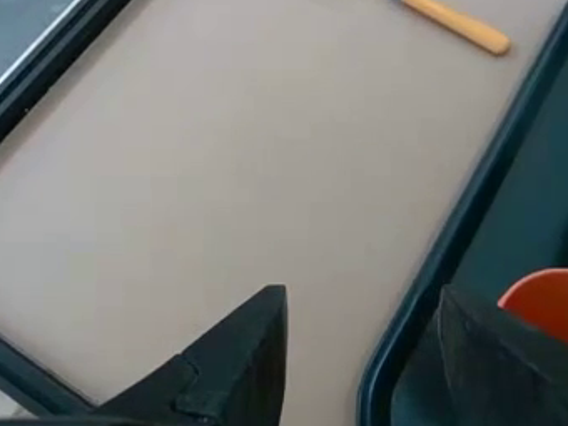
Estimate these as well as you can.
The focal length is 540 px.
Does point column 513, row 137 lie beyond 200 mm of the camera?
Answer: yep
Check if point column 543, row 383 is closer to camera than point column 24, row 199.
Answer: yep
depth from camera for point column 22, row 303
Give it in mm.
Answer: Point column 22, row 303 sits 383 mm from the camera.
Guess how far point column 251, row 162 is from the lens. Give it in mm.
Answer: From the look of it, point column 251, row 162 is 403 mm from the camera.
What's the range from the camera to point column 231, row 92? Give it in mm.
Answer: Point column 231, row 92 sits 423 mm from the camera.
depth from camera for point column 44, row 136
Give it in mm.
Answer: Point column 44, row 136 appears at a camera distance of 423 mm.
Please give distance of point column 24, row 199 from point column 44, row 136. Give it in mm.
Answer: The Euclidean distance from point column 24, row 199 to point column 44, row 136 measures 52 mm.
